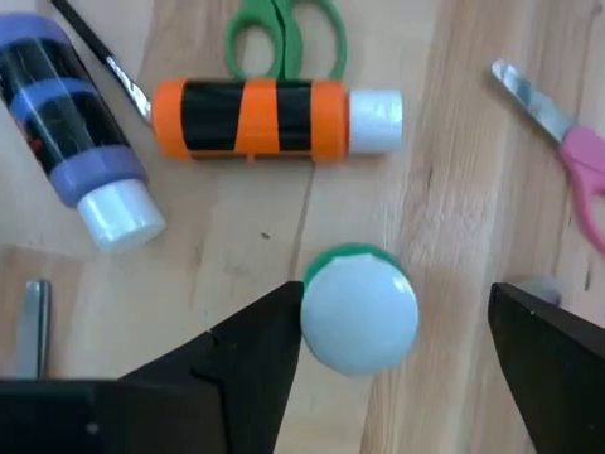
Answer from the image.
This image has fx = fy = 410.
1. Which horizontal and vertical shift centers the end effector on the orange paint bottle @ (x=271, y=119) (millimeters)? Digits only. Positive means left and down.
46, -40
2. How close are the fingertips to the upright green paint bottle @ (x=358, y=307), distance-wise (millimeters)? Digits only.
18
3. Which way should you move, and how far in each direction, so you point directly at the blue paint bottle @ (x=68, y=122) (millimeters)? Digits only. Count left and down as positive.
124, -39
